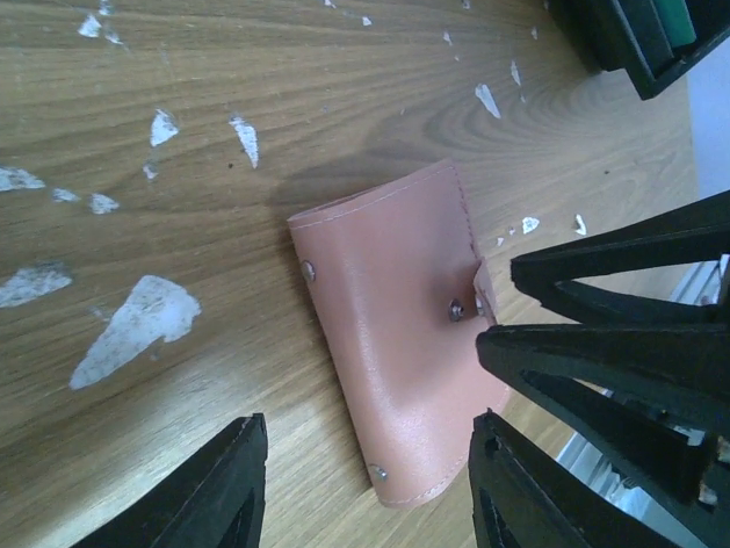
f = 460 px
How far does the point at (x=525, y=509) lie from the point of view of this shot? Its depth is about 0.067 m.
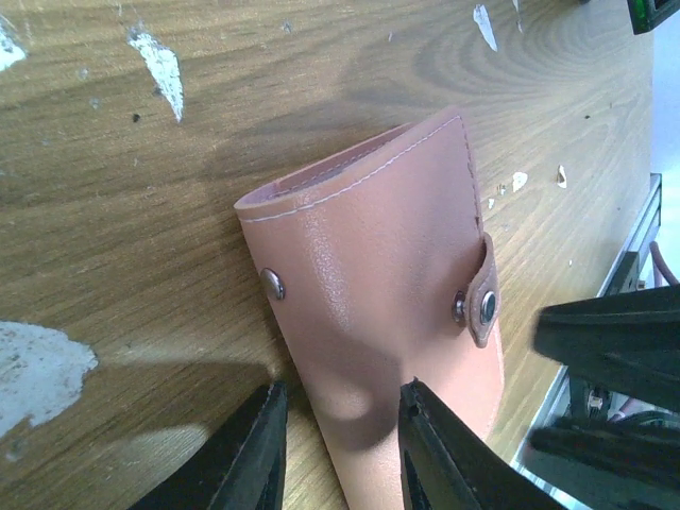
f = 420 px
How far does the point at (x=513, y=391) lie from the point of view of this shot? Its depth is about 0.214 m.
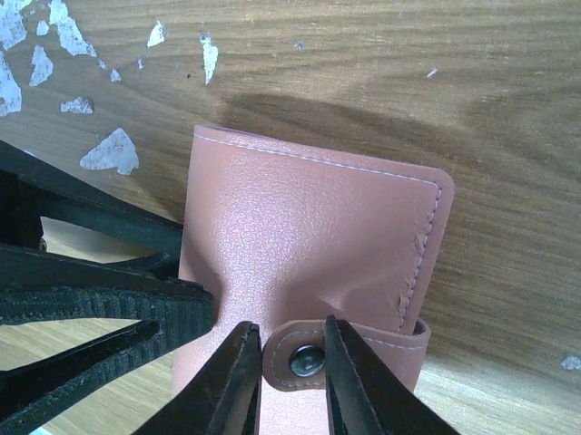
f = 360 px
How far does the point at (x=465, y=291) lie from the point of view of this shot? Its depth is about 0.101 m.
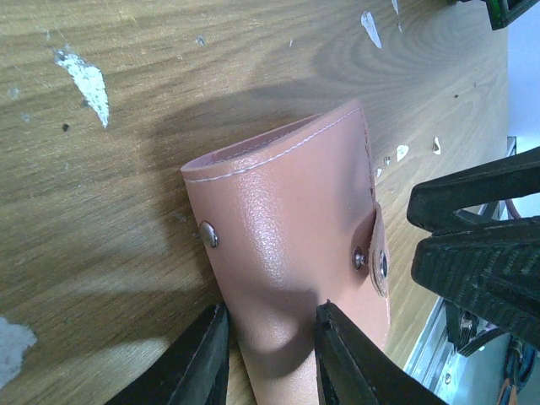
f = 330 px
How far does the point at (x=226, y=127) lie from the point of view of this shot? Its depth is about 0.096 m.
